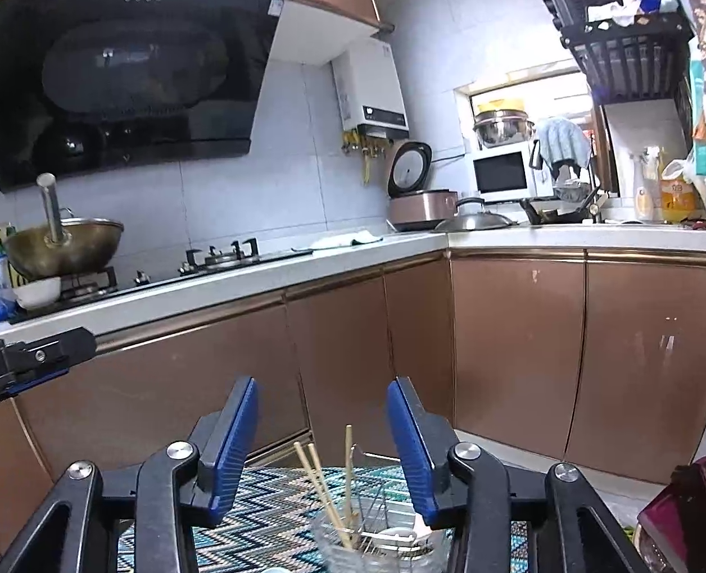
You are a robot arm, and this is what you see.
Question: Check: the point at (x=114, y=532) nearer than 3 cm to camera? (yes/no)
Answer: No

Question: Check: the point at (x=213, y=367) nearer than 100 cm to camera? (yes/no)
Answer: Yes

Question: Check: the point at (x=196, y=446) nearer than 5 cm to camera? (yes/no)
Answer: No

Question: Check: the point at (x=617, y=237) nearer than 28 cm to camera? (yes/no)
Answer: No

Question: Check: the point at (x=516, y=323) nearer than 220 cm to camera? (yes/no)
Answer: Yes

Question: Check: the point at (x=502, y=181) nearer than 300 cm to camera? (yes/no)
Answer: Yes

